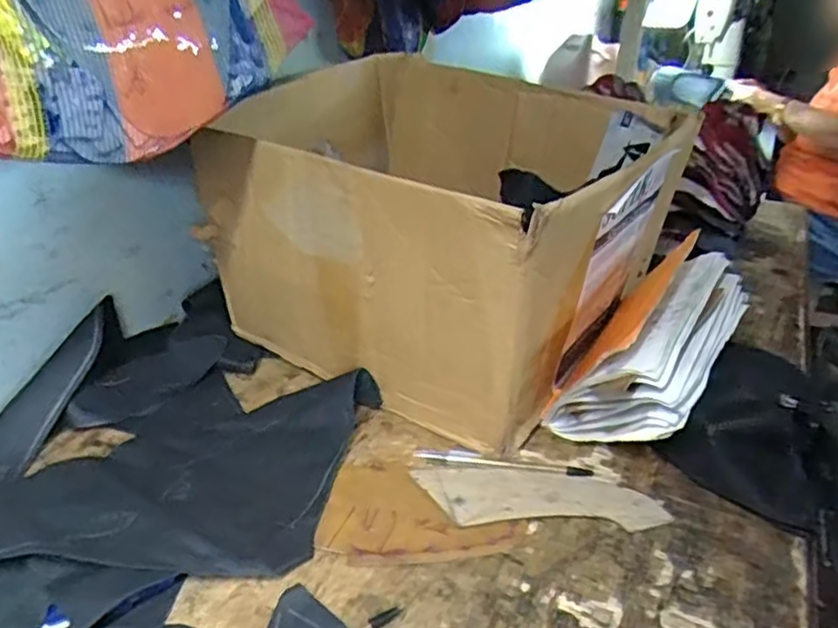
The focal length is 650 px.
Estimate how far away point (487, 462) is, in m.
0.551
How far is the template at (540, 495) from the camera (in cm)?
52.1
